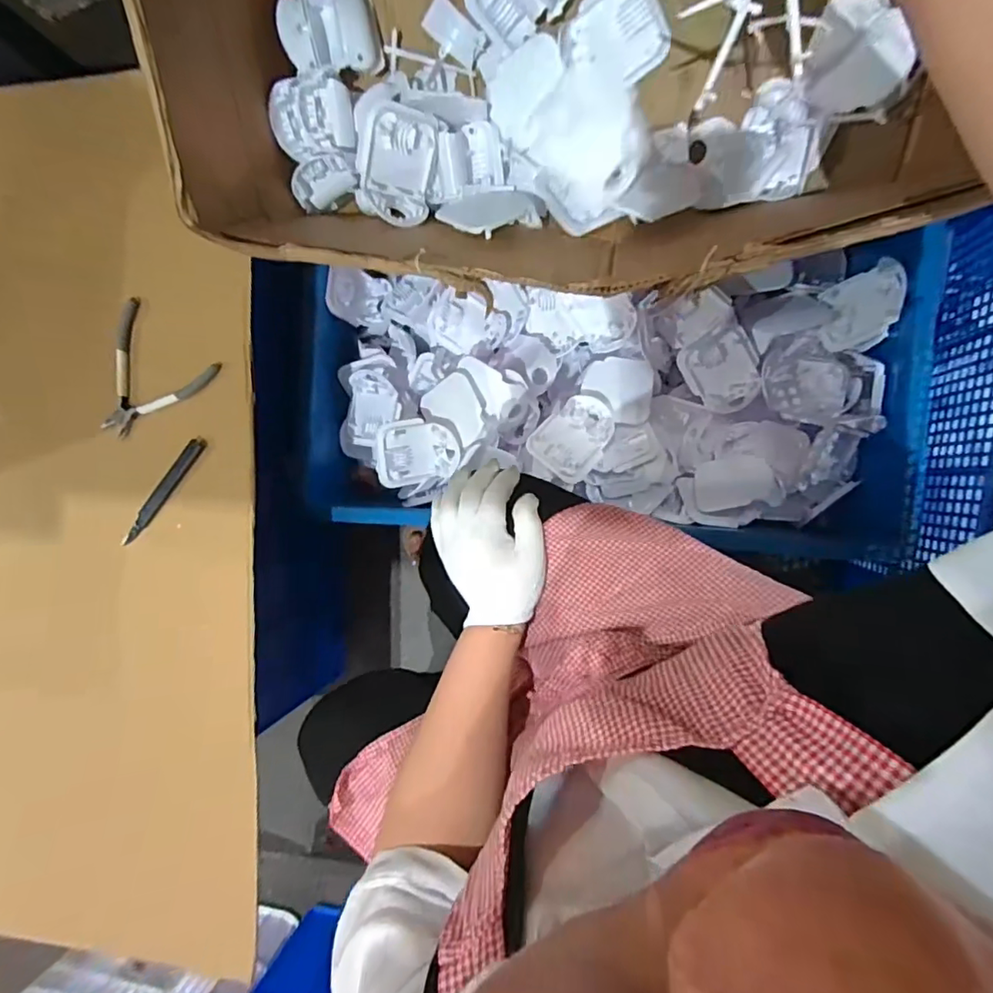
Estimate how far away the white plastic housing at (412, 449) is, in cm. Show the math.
Edge pixels: (374, 453), (461, 453)
Real size ≈ 11.5 cm
Apparent size = 461 - 374 = 87 px
Focal length ≈ 550 px
Distance from the camera = focal length × real size / apparent size = 550 × 11.5 / 87 = 72.7 cm
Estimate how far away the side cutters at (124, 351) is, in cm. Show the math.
Edge pixels: (135, 297), (121, 437)
Real size ≈ 15.4 cm
Apparent size = √((135 - 121)² + (437 - 297)²) = 141 px
Distance from the camera = focal length × real size / apparent size = 550 × 15.4 / 141 = 60.1 cm
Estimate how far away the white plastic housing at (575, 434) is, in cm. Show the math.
Edge pixels: (602, 400), (546, 470)
Real size ≈ 11.6 cm
Apparent size = √((602 - 546)² + (470 - 400)²) = 90 px
Distance from the camera = focal length × real size / apparent size = 550 × 11.6 / 90 = 70.9 cm
